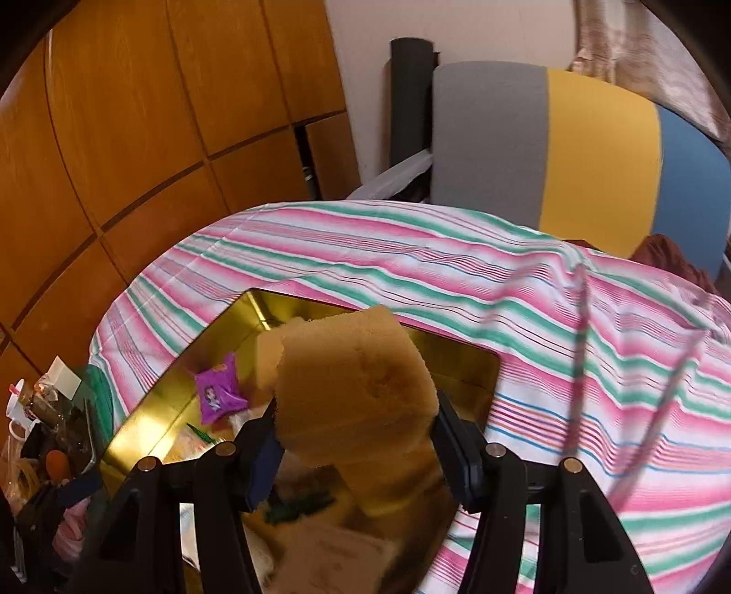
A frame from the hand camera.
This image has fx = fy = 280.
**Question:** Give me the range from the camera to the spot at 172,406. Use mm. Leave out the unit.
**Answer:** 236

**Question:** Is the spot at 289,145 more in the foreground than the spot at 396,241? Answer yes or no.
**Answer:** no

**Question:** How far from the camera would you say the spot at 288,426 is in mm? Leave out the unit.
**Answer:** 88

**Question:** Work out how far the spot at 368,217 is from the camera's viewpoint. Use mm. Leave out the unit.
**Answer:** 438

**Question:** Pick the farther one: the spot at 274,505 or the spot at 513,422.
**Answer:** spot at 513,422

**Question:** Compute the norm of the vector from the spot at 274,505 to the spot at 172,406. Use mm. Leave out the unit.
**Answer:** 162

